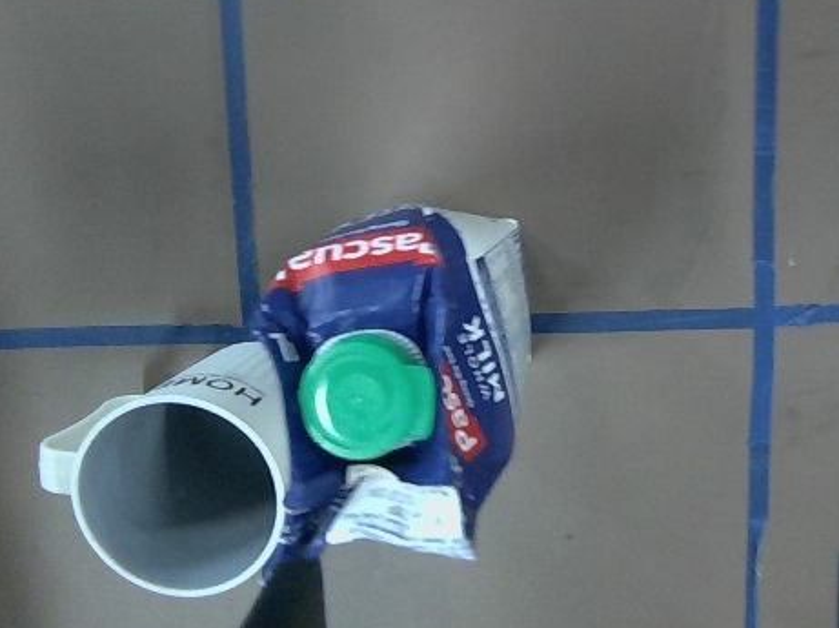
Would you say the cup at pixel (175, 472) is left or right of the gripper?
Left!

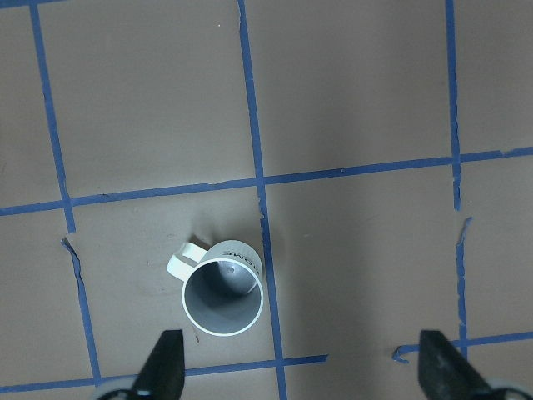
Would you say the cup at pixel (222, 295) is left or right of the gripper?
Left!

